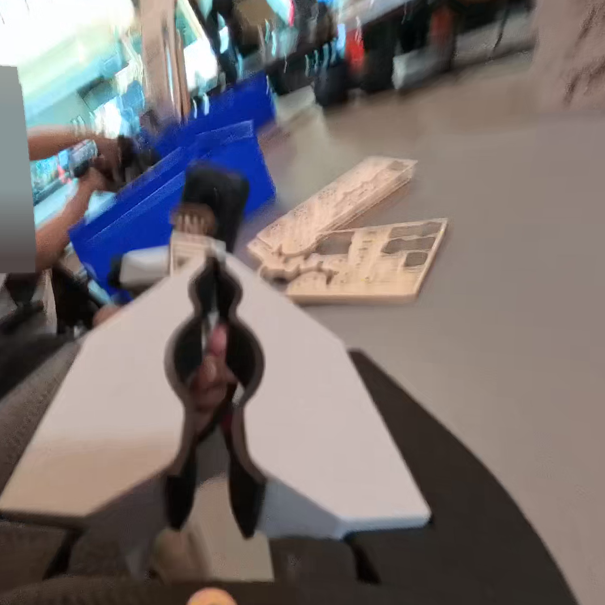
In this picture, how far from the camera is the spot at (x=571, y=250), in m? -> 0.334
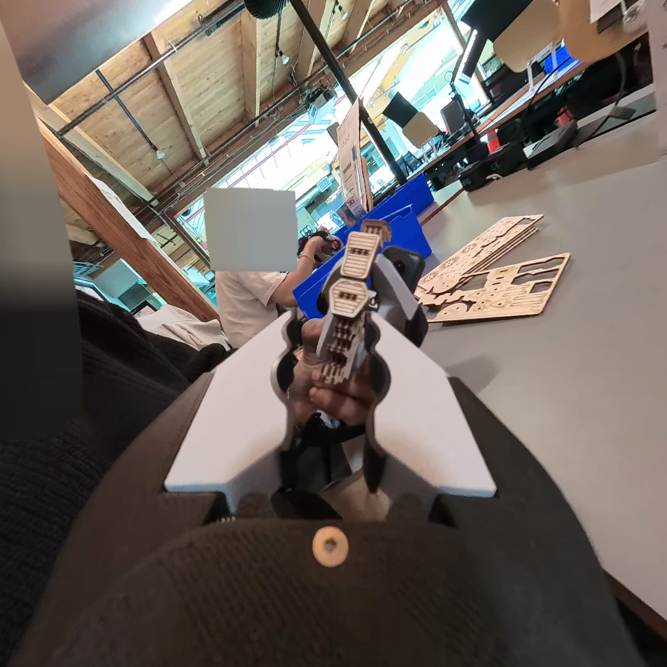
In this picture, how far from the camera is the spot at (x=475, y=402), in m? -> 0.083
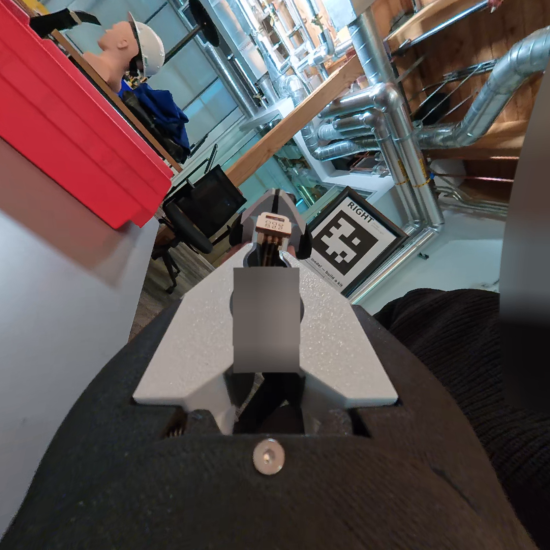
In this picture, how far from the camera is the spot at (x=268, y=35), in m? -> 4.007
